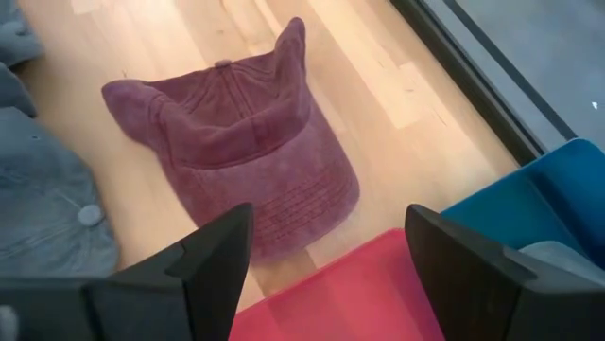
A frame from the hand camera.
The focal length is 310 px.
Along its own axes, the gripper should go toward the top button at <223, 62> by 9.1 cm to the left and 4.8 cm up.
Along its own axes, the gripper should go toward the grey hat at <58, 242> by 19.9 cm to the left and 7.8 cm down.
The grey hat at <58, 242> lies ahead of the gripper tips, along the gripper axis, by 10.4 cm.
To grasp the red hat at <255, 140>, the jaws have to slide left.
